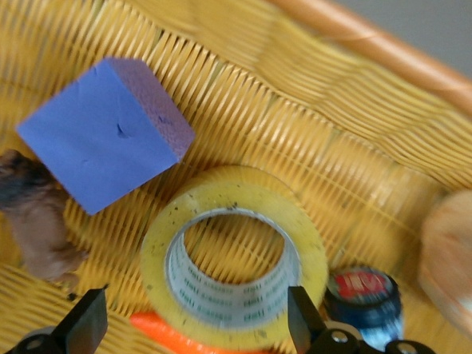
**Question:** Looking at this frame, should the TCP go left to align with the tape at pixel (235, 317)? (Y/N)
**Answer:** N

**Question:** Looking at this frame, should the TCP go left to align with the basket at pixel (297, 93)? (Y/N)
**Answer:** N

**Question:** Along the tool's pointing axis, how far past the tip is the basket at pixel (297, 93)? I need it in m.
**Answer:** 0.030 m

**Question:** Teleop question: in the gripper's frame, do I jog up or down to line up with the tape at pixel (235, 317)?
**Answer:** down

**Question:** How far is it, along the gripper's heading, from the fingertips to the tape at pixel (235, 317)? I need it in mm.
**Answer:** 32 mm

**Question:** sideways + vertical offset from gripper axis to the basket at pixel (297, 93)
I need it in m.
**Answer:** 0.058 m right and 0.107 m up

